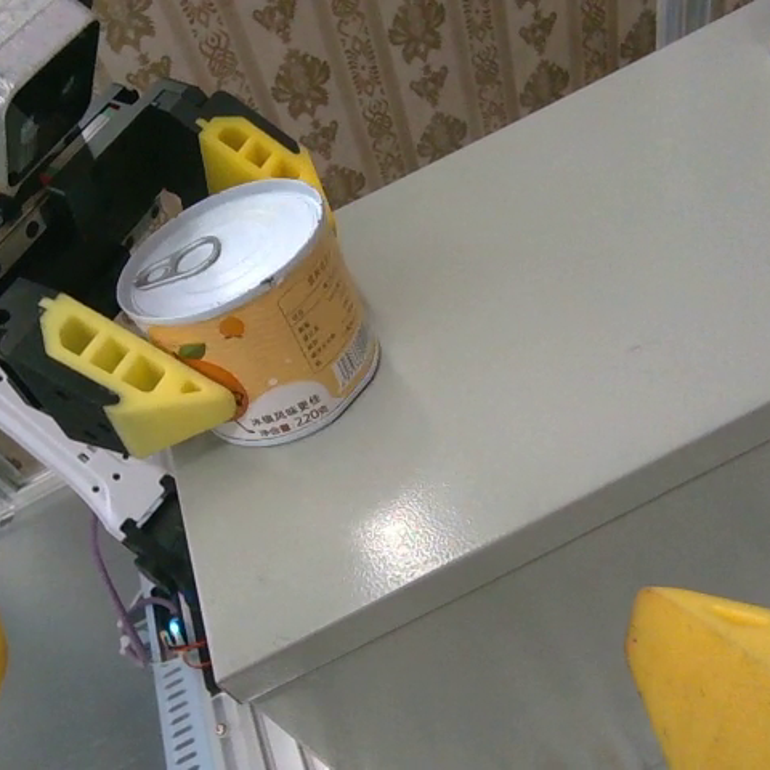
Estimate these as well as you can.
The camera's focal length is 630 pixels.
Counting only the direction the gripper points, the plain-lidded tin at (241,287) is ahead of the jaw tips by 0.109 m.
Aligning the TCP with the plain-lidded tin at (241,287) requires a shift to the left.
